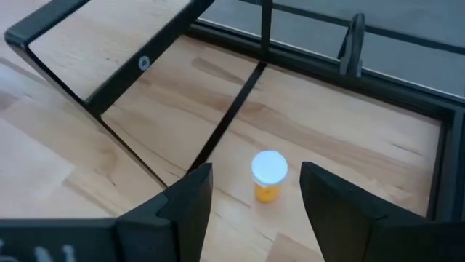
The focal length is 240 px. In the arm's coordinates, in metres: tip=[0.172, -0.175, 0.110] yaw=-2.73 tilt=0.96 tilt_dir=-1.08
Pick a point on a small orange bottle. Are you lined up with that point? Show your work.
Small orange bottle: at (269, 175)
Going straight down, the gripper lands at: (261, 227)
Gap right in the picture ≈ 0.008 m
Gap up in the picture ≈ 0.023 m
Picture right, in the arm's axes = (cos(yaw), sin(yaw)) = (cos(-2.73), sin(-2.73)) = (-0.916, -0.400)
Picture up, in the arm's axes = (-sin(yaw), cos(yaw)) = (0.400, -0.916)
Move = gap right × picture right + gap up × picture up = 0.008 × (-0.916, -0.400) + 0.023 × (0.400, -0.916) = (0.002, -0.024) m
New position = tip + move = (0.172, -0.175) + (0.002, -0.024) = (0.174, -0.199) m
Distance to move = √(0.002² + (-0.024)²) = 0.024 m
Lined up (within 0.02 m)? 0.024 ≥ 0.02, so no
